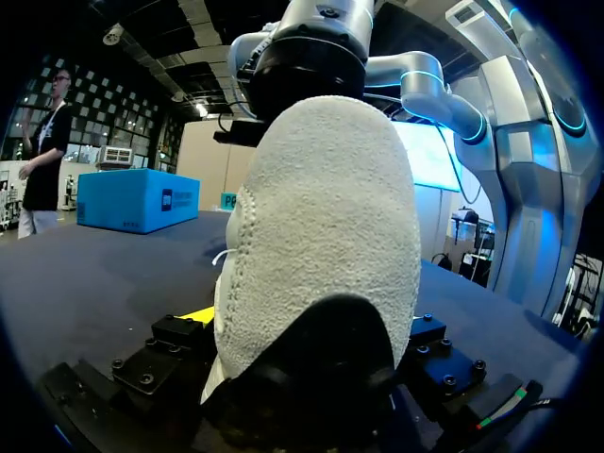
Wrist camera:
Prompt: Estimate how far from the lens the shoebox at <137, 200> is.
Response: approximately 31.9 centimeters

Prompt: If I'm looking through this camera, how far away is point <426, 157>?
Response: approximately 153.0 centimeters

Prompt: Compared with point <458, 202>, is point <411, 280> farther from the camera? Write 1 for yes and 0 for no.
Response: 0

Prompt: Quick check: how far is the shoebox at <137, 200> from point <411, 280>?
Response: approximately 47.4 centimeters

Prompt: point <185, 120> further than 1000 centimeters from cam
Write 1 for yes and 0 for no.
Response: 0

Prompt: I'd like to know how much farther point <219, 138> is than point <265, 235> from where the camera is.
Response: approximately 8.5 centimeters

Prompt: Guess how far point <438, 174> is from the lens.
Response: approximately 148.1 centimeters

Prompt: How far is point <219, 138> located from point <458, 202>?
Response: approximately 320.7 centimeters

